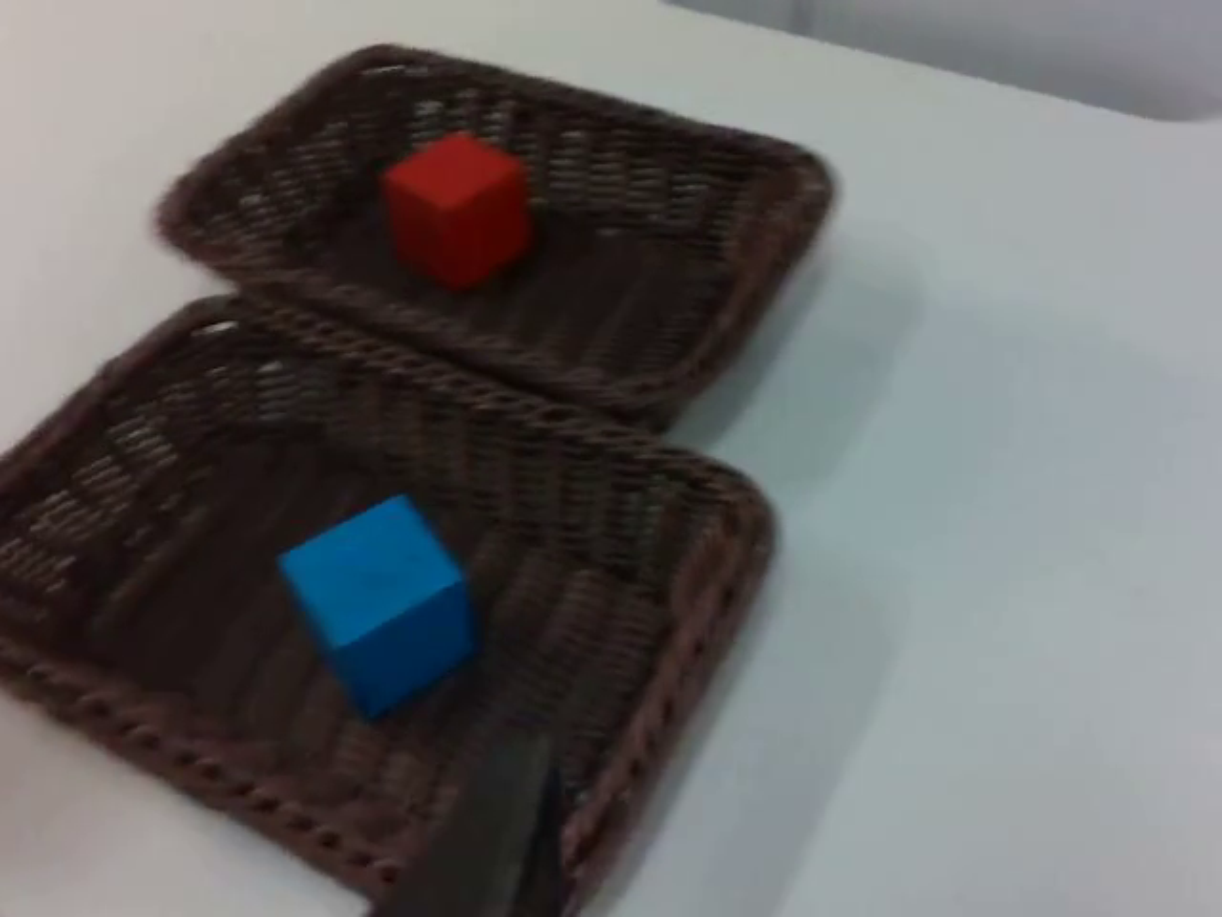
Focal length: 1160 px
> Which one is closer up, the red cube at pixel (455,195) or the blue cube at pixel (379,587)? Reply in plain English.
Measured from the camera, the closer of the red cube at pixel (455,195) and the blue cube at pixel (379,587) is the blue cube.
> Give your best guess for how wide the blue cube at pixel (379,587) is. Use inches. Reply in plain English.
To grasp the blue cube at pixel (379,587), the gripper must open about 2.1 in.
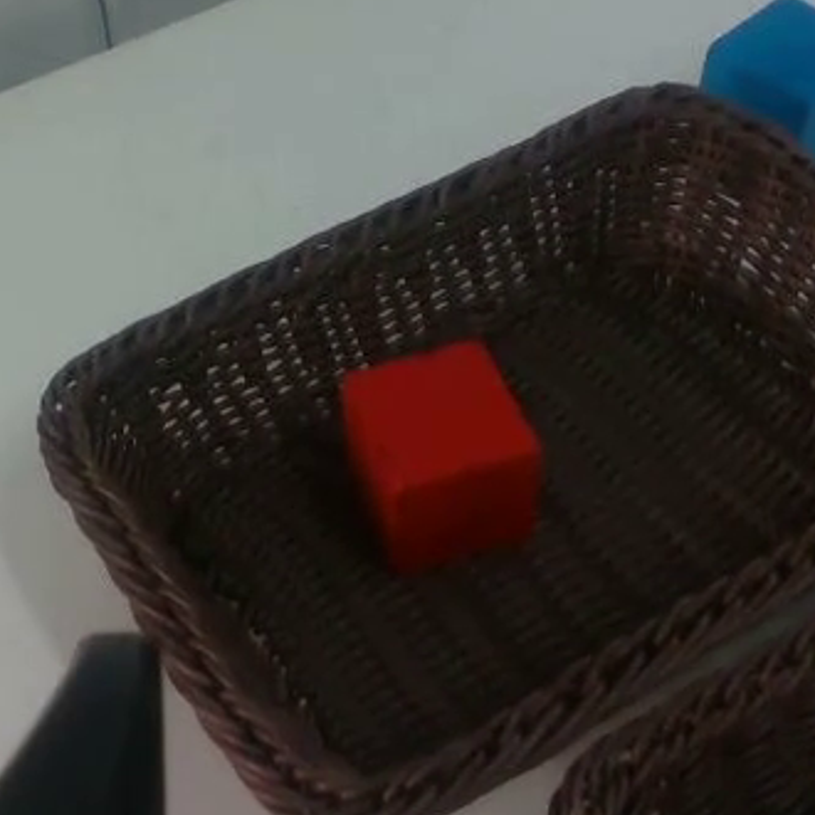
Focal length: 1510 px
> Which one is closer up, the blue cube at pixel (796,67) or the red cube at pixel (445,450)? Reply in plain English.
Measured from the camera, the closer of the blue cube at pixel (796,67) and the red cube at pixel (445,450) is the red cube.
